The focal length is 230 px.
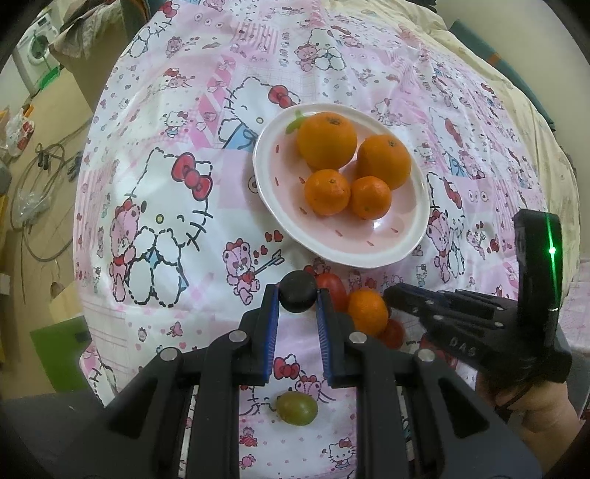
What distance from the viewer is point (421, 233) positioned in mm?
211

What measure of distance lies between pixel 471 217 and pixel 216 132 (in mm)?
357

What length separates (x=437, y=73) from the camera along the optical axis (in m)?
0.38

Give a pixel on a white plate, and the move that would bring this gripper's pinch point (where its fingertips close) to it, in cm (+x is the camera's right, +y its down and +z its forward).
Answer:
[398, 240], offset (10.4, -3.1, 8.4)

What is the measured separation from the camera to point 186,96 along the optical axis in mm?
196

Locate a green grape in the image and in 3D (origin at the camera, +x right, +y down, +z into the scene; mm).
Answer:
[297, 408], at (1, 128, 133)

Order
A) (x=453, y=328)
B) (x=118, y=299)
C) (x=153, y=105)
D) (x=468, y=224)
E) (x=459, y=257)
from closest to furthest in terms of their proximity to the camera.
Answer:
(x=453, y=328) < (x=118, y=299) < (x=153, y=105) < (x=459, y=257) < (x=468, y=224)

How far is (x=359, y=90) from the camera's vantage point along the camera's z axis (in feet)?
0.92

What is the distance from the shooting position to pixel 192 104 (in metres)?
0.20

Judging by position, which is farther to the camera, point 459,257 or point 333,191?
point 459,257

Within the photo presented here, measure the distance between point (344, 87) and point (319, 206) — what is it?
0.657 feet

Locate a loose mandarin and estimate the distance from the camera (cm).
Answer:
(367, 311), 16.8 cm

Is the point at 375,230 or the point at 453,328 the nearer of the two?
the point at 453,328

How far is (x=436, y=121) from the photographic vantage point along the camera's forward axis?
30.1cm

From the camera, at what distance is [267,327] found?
0.279ft

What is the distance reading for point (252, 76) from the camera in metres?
0.24

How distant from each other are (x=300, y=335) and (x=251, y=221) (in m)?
0.10

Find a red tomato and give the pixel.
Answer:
(332, 291)

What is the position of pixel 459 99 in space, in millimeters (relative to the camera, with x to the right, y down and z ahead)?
(389, -327, 361)

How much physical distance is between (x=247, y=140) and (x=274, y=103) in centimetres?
7.7

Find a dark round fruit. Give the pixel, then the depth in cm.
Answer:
(298,295), 11.4 cm

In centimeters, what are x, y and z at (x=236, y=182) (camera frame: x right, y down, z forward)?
(-5.3, -4.8, 19.5)
